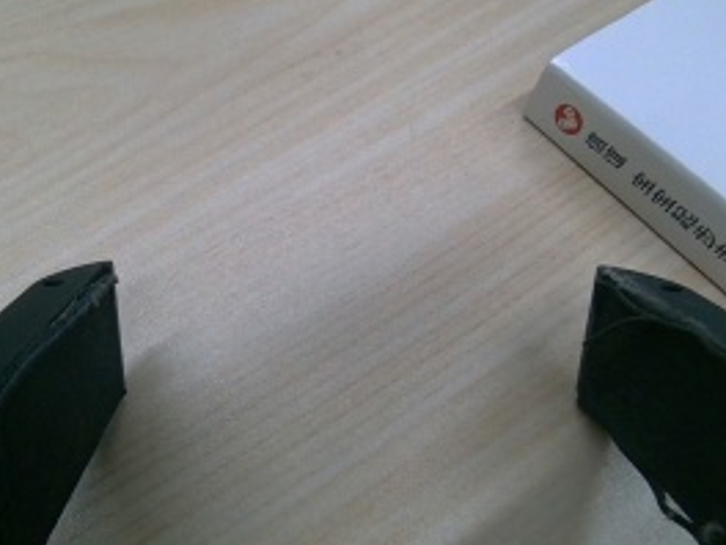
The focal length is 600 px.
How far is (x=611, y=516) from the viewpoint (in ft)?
0.318

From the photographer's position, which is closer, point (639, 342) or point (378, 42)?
point (639, 342)

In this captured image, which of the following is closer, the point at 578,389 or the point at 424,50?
the point at 578,389

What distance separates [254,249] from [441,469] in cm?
5.2

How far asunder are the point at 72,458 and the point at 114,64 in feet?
0.315

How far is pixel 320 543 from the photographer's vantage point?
9.1 cm

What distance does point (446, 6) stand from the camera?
15.1 centimetres

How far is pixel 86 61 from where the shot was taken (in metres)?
0.133

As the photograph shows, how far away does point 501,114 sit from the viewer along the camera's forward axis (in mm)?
135

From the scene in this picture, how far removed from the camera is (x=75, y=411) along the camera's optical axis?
0.074 m

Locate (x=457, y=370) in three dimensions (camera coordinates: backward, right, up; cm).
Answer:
(-10.6, 1.6, -1.7)

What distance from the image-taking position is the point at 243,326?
0.348 feet

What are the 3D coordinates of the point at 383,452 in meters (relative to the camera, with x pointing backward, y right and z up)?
(-0.098, 0.003, -0.029)

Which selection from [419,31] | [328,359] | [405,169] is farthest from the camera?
[419,31]

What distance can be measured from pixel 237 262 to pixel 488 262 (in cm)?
4.8

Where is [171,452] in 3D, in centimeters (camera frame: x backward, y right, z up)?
(-9.5, -3.1, -2.9)

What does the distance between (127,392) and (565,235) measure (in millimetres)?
87

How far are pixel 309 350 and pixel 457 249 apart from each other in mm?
35

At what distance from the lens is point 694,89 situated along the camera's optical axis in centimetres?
12.1

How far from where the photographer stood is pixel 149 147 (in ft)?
0.403

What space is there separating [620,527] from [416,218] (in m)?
0.062

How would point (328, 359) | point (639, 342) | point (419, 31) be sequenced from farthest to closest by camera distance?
point (419, 31) > point (328, 359) > point (639, 342)

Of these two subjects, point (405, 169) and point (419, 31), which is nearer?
point (405, 169)
